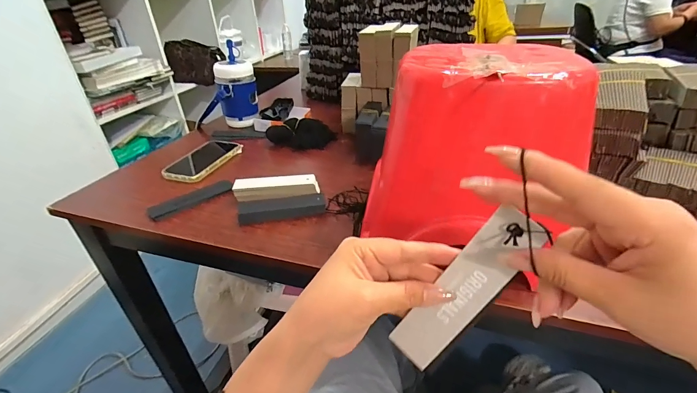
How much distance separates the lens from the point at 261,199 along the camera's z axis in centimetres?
54.0

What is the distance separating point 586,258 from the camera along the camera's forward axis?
18.3 centimetres

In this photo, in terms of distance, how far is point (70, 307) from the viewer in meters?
1.288

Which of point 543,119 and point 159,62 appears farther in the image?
point 159,62

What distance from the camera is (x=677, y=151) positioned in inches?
22.06

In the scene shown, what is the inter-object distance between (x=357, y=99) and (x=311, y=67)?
0.306 m

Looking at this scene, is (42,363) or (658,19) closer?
(42,363)

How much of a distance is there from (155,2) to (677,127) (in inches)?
83.16

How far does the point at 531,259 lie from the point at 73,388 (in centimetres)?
136.4

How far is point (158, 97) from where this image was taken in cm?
167.2

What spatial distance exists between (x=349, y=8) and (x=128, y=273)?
0.802 m

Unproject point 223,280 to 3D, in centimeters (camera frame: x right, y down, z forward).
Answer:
(-27.3, 18.5, 74.9)

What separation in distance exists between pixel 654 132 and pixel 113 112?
5.882ft

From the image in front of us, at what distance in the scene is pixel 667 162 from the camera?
539mm

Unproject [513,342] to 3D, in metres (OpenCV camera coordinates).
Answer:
(0.582, 0.515, 1.203)

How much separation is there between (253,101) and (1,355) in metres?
1.162

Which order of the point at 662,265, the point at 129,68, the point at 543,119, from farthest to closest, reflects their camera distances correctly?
the point at 129,68 > the point at 543,119 > the point at 662,265

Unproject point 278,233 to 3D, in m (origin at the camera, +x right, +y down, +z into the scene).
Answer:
(-0.099, 0.051, 0.481)

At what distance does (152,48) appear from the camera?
5.256 ft

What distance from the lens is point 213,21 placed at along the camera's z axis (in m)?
2.044

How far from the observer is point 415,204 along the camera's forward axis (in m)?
0.380

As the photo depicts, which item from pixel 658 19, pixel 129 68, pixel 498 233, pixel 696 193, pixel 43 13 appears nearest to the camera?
pixel 498 233

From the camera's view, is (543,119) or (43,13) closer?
(543,119)
